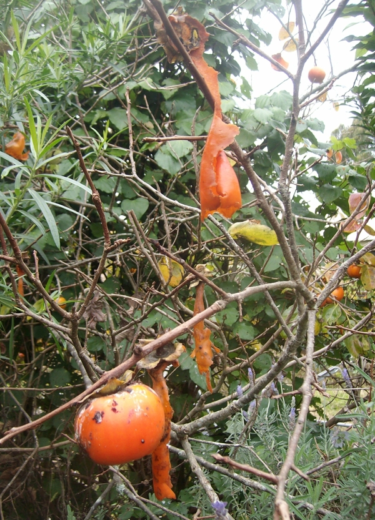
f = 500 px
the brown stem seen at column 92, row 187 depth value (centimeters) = 37.5
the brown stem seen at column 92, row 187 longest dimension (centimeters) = 9.4
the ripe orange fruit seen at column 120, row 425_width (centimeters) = 6.9
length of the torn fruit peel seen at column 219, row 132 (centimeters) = 16.4
